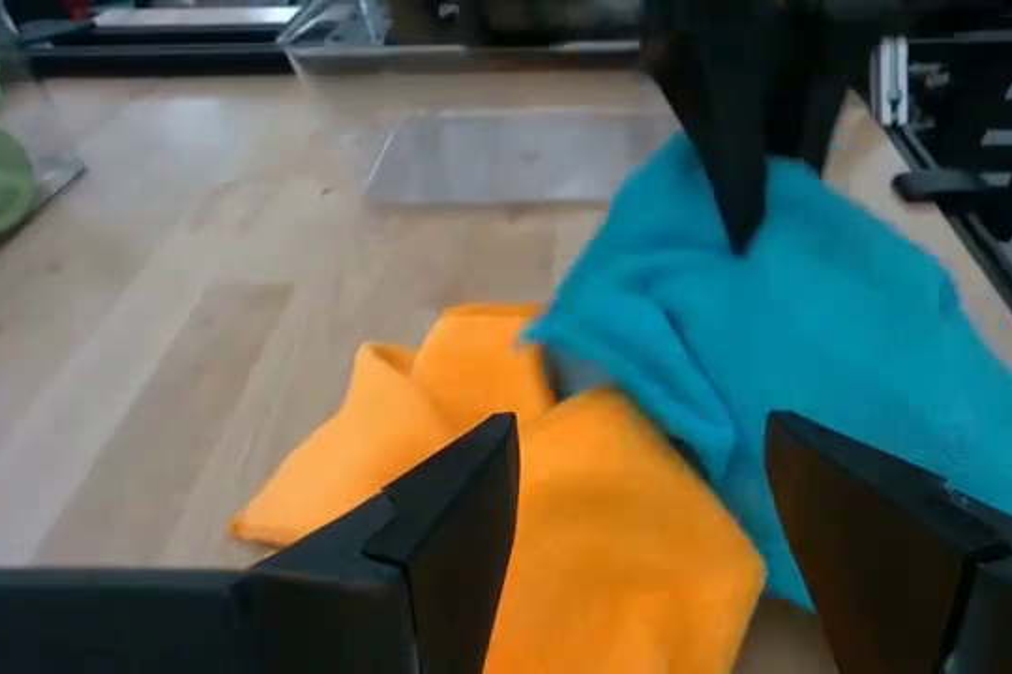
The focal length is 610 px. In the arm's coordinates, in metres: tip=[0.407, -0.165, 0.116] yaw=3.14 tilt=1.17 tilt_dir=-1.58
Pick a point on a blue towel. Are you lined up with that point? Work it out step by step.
Blue towel: pixel (814, 328)
Going straight down, the gripper lands at: (615, 642)
Offset right in the image ≈ 0.056 m
Offset up in the image ≈ 0.063 m
Image right, in the arm's axes = (cos(yaw), sin(yaw)) = (cos(3.14), sin(3.14)) = (-1.000, 0.002)
Image up, in the arm's axes = (-sin(yaw), cos(yaw)) = (-0.002, -1.000)
Move = offset right × image right + offset up × image up = 0.056 × (-1.000, 0.002) + 0.063 × (-0.002, -1.000) = (-0.056, -0.063) m
Goal = tip + move = (0.407, -0.165) + (-0.056, -0.063) = (0.351, -0.228) m
Length of the move = √((-0.056)² + (-0.063)²) = 0.084 m
Lined up (within 0.02 m)? 0.084 ≥ 0.02, so no
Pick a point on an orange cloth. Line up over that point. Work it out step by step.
Orange cloth: pixel (636, 564)
Going straight down, the gripper lands at: (615, 642)
Offset right in the image ≈ 0.006 m
Offset up in the image ≈ 0.020 m
Image right, in the arm's axes = (cos(yaw), sin(yaw)) = (cos(3.14), sin(3.14)) = (-1.000, 0.002)
Image up, in the arm's axes = (-sin(yaw), cos(yaw)) = (-0.002, -1.000)
Move = offset right × image right + offset up × image up = 0.006 × (-1.000, 0.002) + 0.020 × (-0.002, -1.000) = (-0.006, -0.020) m
Goal = tip + move = (0.407, -0.165) + (-0.006, -0.020) = (0.401, -0.185) m
Length of the move = √((-0.006)² + (-0.020)²) = 0.021 m
Lined up already (within 0.02 m)? 0.021 ≥ 0.02, so no
